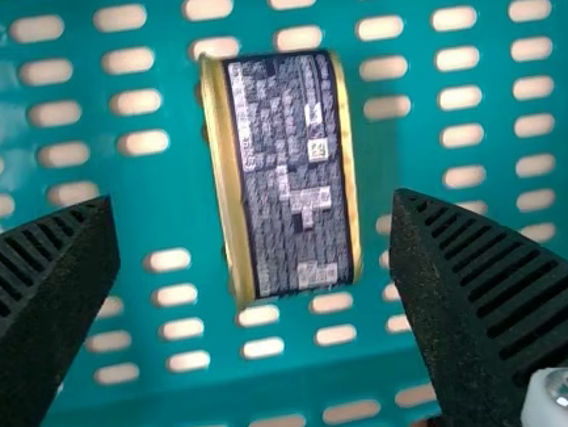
Identify whichever of pixel [123, 354] and pixel [298, 217] lies farther from the camera.
pixel [123, 354]
Which lies at a shorter distance from the camera: pixel [504, 24] or the can at [291, 172]?
the can at [291, 172]
What's the distance from my viewpoint to pixel [337, 29]?
8.9 in
Distance of pixel [455, 124] from the lens?
9.5 in
How far is pixel [509, 84] from me, looking through this camera?
9.4 in
Depth reading at pixel [560, 134]?
9.7 in
